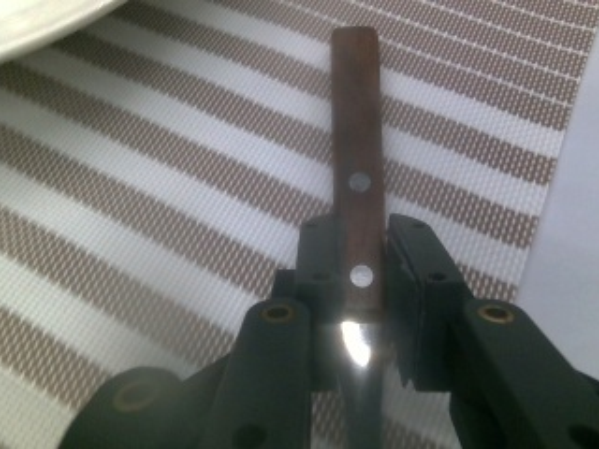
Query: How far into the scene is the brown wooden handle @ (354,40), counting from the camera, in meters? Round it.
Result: 0.11 meters
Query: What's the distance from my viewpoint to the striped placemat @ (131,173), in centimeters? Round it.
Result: 12 centimeters
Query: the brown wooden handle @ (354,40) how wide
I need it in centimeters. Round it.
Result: 1 centimeter
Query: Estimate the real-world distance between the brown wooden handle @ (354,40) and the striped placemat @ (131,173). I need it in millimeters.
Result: 76 millimeters
